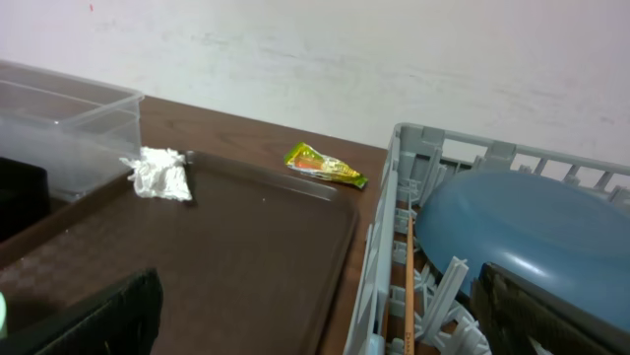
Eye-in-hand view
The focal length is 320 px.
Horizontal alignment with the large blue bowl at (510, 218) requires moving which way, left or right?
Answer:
right
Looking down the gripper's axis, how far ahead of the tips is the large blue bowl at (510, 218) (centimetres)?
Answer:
15 cm
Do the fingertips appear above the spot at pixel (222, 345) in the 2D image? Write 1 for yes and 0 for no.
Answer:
1
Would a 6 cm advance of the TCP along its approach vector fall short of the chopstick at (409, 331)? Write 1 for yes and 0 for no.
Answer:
1
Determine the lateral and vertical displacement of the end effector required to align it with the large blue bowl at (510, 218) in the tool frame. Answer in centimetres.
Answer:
16 cm right, 7 cm down
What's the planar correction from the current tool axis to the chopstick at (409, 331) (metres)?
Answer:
0.08 m right, 0.14 m down
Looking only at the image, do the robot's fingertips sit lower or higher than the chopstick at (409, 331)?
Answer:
higher
